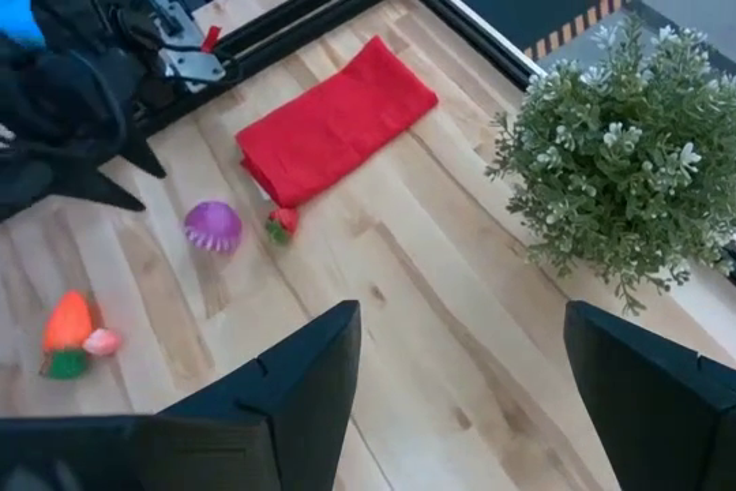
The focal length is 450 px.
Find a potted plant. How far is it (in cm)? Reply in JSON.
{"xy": [669, 171], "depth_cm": 25.9}
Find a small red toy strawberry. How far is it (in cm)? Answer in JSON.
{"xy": [281, 224], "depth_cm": 46.9}
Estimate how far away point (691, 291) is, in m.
0.417
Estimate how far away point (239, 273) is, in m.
0.479
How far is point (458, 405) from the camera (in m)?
0.399
